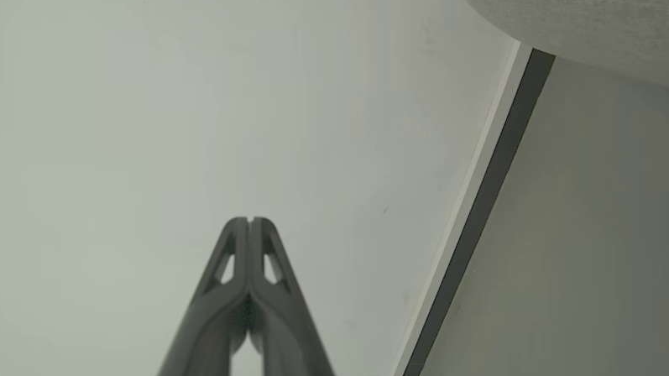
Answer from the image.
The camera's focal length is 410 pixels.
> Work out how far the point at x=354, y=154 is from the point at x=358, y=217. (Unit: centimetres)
12.3 centimeters.
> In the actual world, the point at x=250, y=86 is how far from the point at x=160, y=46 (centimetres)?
13.7 centimeters.
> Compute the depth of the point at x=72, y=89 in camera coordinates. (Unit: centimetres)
53.5 centimeters.
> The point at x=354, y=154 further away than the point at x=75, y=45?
Yes.
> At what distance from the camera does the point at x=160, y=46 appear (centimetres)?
54.1 centimeters.
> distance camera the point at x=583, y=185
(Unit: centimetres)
63.0 centimeters.
